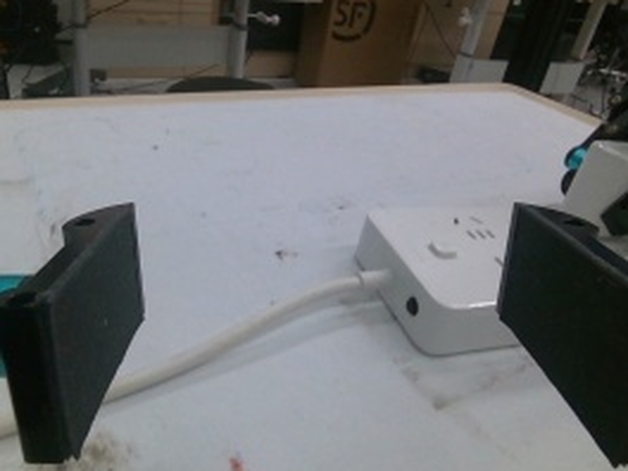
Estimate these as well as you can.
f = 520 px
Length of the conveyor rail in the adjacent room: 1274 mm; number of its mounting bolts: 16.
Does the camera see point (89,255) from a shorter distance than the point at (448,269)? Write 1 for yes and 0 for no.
1

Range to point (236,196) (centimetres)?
About 34.4 cm.

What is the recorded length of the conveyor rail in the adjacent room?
The recorded length of the conveyor rail is 1274 mm.

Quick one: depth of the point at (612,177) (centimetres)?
About 29.6 cm.

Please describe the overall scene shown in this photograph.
Two dark gripper fingers frame a white tabletop on which a white power strip with an attached white cable rests. The surface is marked with smudges and small spots. Behind the table, a cardboard box and metal frames are visible in a cluttered room.

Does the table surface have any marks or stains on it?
Yes, it does.

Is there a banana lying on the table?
No, there is no banana on the table.

